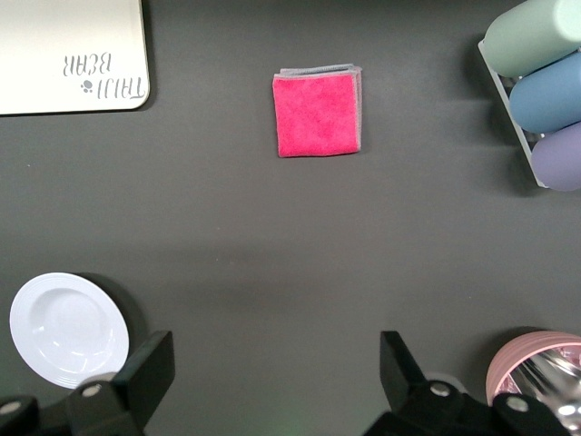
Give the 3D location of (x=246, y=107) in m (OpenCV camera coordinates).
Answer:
(-0.070, -0.167, 0.525)

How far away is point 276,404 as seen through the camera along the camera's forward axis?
2.033 ft

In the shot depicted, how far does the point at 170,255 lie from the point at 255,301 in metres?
0.162

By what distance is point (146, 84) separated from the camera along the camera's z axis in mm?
533

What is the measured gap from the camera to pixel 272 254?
22.30 inches

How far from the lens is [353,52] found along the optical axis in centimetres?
49.3

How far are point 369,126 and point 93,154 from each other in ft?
1.448

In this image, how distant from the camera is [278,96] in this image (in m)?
0.504

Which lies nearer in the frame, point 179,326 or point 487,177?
point 487,177

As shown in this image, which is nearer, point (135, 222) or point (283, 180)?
point (283, 180)

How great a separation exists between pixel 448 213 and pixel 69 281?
623mm

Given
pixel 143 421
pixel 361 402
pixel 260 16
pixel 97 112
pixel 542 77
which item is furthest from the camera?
pixel 361 402

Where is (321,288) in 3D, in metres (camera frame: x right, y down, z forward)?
(0.046, 0.112, 0.568)

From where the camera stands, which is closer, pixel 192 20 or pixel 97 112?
pixel 192 20

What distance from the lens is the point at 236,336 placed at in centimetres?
60.4

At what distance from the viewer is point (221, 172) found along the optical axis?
0.549 m

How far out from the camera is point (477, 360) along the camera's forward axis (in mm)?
562

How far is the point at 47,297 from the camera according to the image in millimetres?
610

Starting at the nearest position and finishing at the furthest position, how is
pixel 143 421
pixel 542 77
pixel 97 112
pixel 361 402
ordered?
pixel 143 421 → pixel 542 77 → pixel 97 112 → pixel 361 402

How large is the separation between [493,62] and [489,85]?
69 mm

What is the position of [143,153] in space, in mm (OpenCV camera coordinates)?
(-239, -106, 558)

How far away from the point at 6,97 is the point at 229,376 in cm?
59.2

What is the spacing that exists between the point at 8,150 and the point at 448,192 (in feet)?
2.347
